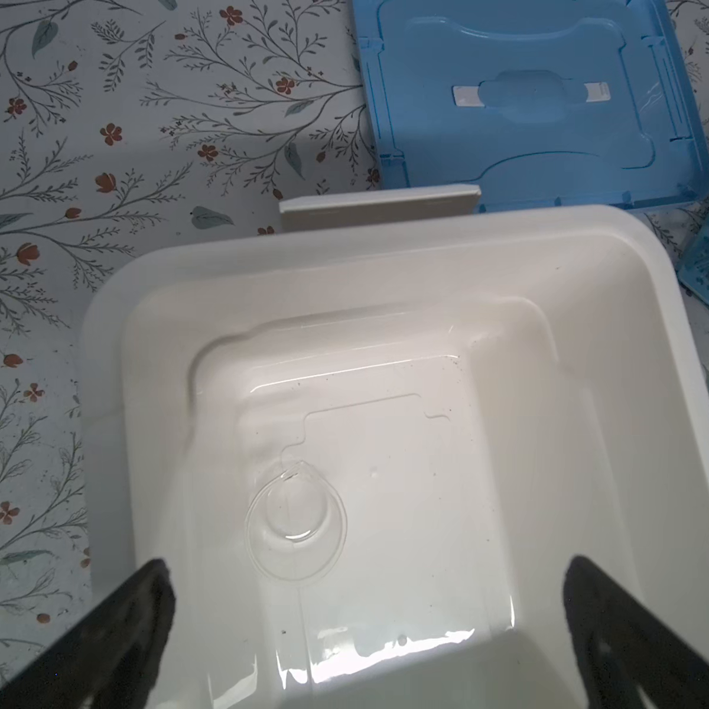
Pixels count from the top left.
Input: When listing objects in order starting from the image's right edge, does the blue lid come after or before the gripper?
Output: before
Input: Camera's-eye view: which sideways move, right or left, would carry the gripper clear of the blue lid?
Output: left
